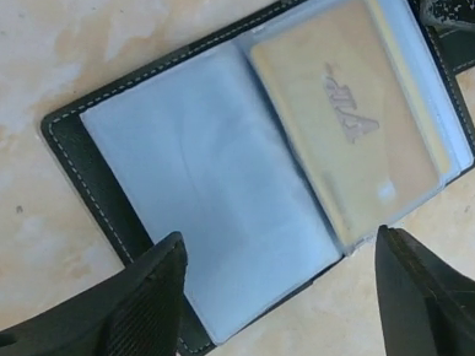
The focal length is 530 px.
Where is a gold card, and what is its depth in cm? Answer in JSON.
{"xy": [335, 77], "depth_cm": 21.0}
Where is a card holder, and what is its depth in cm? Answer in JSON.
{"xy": [266, 145], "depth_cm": 20.3}
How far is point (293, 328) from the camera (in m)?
0.218
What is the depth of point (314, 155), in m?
0.209
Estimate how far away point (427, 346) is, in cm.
9.3
